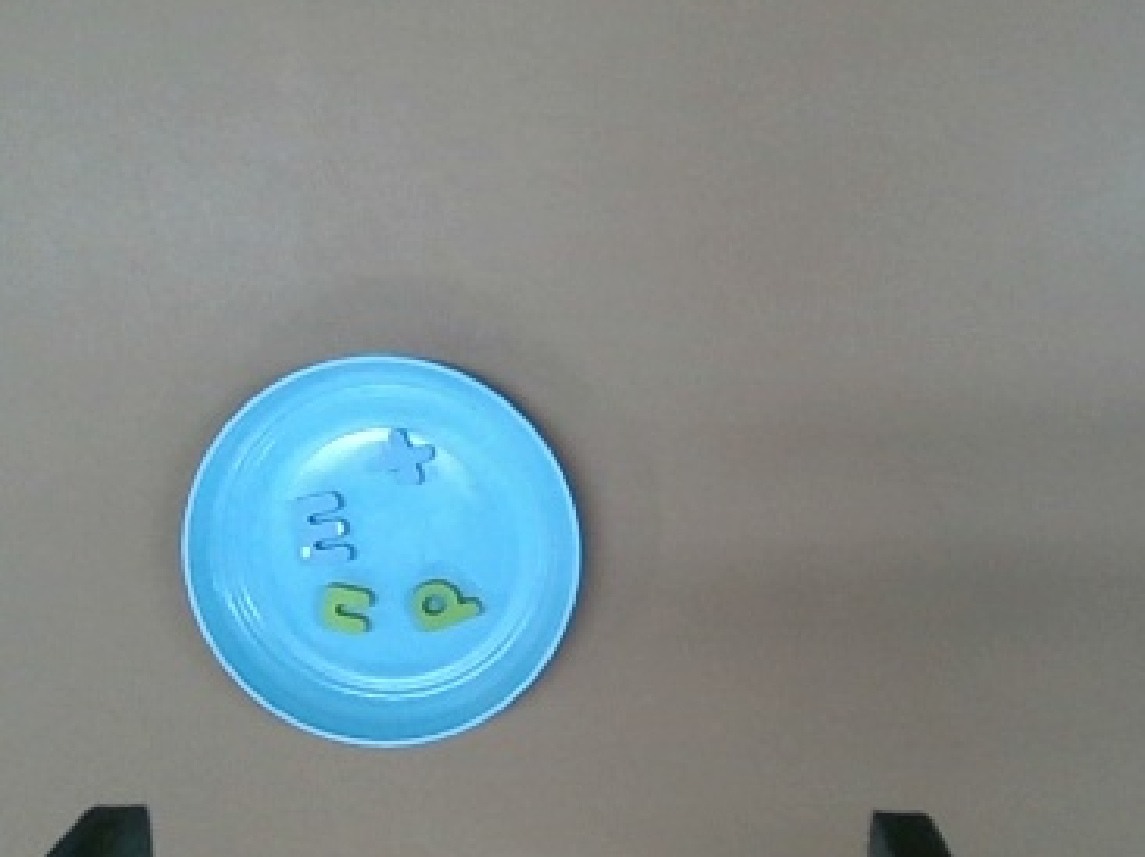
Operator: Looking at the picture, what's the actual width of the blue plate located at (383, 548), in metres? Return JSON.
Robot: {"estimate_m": 0.197}
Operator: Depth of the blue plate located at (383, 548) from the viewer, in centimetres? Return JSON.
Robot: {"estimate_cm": 62.5}
